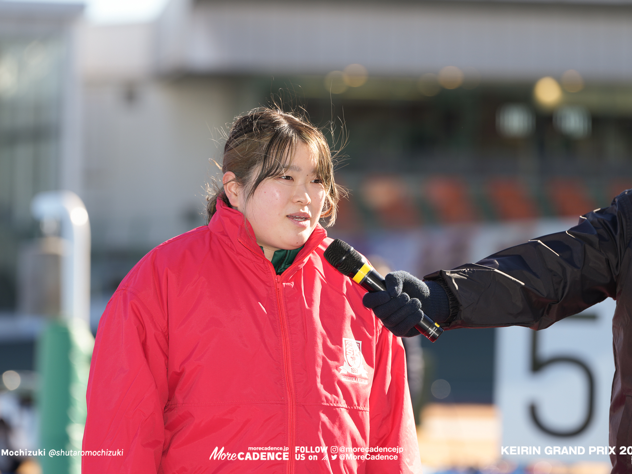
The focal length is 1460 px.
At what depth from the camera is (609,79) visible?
3473cm

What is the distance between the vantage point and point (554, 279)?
3885 mm

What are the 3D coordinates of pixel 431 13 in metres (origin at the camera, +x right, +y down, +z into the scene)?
(2.64, -5.13, 33.49)

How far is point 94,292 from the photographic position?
3074cm

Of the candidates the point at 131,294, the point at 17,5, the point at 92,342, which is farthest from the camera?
the point at 17,5

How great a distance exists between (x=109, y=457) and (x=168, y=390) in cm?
30

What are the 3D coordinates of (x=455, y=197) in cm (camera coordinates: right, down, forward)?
(316, -89, 3293)

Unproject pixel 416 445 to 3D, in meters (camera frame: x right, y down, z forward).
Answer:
(0.27, 0.57, 3.98)

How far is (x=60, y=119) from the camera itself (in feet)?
108

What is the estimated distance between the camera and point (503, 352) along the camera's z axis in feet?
27.1

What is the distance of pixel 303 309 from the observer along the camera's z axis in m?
3.79

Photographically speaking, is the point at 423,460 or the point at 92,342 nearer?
the point at 92,342

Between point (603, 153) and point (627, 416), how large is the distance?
35.3 meters

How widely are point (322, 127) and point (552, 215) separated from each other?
29240 millimetres

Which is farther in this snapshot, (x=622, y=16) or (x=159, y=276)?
(x=622, y=16)

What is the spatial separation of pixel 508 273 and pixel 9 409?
29.1ft

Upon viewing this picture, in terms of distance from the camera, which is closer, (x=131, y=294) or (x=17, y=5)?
(x=131, y=294)

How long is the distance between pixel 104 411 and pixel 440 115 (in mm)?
34323

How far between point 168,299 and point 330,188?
0.78m

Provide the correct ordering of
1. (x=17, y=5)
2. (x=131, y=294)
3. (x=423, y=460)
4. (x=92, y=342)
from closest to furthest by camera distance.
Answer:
(x=131, y=294) < (x=92, y=342) < (x=423, y=460) < (x=17, y=5)

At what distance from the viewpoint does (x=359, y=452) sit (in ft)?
12.4

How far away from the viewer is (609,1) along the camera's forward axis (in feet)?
110

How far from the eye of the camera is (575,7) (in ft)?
111
